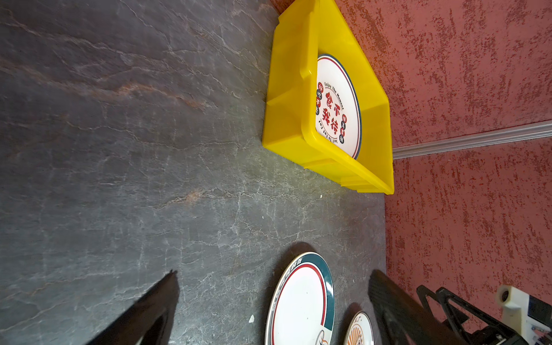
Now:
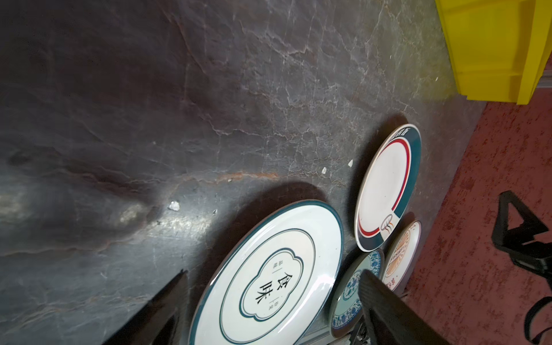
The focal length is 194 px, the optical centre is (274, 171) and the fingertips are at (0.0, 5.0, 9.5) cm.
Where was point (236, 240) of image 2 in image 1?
out of view
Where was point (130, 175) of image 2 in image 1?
out of view
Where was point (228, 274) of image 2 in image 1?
out of view
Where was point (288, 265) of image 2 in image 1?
out of view
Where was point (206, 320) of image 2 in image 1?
out of view
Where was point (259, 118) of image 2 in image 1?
out of view
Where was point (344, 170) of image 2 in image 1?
[245, 330]
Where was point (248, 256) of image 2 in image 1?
out of view
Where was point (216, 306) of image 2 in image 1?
out of view
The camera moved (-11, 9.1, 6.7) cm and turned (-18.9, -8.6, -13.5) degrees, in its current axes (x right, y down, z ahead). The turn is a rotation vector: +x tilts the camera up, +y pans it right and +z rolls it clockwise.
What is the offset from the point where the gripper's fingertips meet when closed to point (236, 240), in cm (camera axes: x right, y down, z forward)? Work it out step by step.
In image 1: out of view, so can't triangulate
Depth by eye ≈ 15.9 cm
Right of the camera ≈ -3.1 cm
Down from the camera ≈ 5.3 cm
From the fingertips = (right, down, depth) − fingertips = (-3.1, 5.3, 15.9) − (0.0, 5.0, 9.5) = (-3.1, 0.3, 6.4) cm
Is that point where the fingertips would close? no
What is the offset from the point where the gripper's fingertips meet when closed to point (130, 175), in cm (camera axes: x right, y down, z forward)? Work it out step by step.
In image 1: out of view, so can't triangulate
Depth by eye ≈ 10.4 cm
Right of the camera = (x − centre x) × depth ÷ focal length = (130 − 274) × 10.4 ÷ 194 = -7.7 cm
Down from the camera = (y − centre y) × depth ÷ focal length = (175 − 171) × 10.4 ÷ 194 = 0.2 cm
From the fingertips = (right, down, depth) − fingertips = (-7.7, 0.2, 10.4) − (0.0, 5.0, 9.5) = (-7.7, -4.8, 0.9) cm
Is that point where the fingertips would close? no
